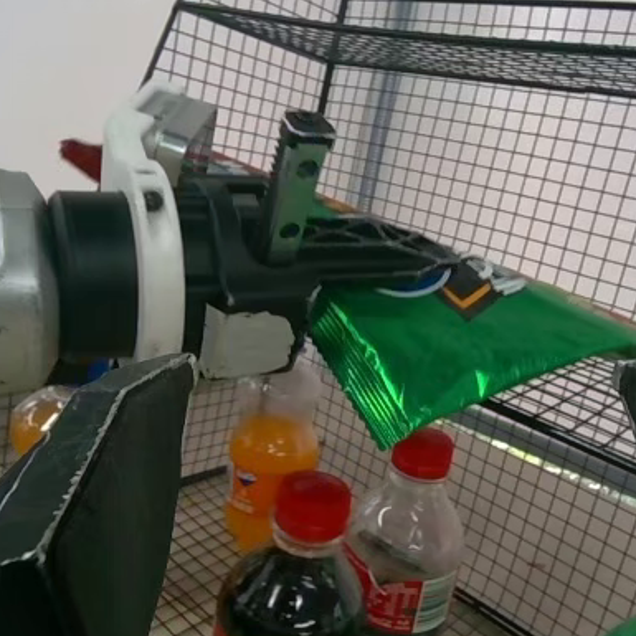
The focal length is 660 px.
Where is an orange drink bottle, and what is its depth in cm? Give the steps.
Pixel: (270, 461)
Edge pixels: (228, 452), (320, 459)
Size in the image = √((320 - 228)² + (459 - 452)²) = 92 px
Actual size ≈ 5.6 cm
Depth = focal length · actual size / size in the image = 660 · 5.6 / 92 = 40.2 cm
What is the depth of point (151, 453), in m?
0.083
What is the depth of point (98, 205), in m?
0.171
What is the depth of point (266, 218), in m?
0.176
